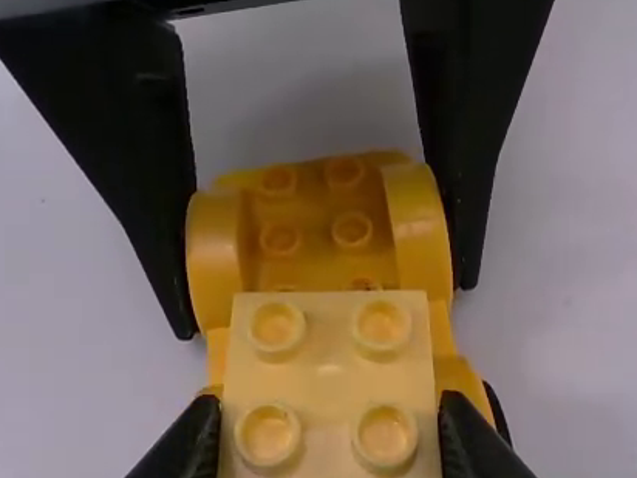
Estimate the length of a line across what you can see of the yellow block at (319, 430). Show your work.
True span: about 3.1 cm
Opposite edges: (221, 430), (436, 430)
Span in pixels = 436 - 221 = 215 px
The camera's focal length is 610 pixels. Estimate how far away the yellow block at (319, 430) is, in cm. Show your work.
Distance = focal length * true span / span in pixels = 610 * 3.1 / 215 = 8.8 cm
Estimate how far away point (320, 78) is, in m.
0.192
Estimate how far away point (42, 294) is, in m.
0.160
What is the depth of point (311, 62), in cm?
19.6
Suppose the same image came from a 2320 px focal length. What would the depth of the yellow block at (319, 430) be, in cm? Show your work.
Distance = focal length * true span / span in pixels = 2320 * 3.1 / 215 = 33.5 cm
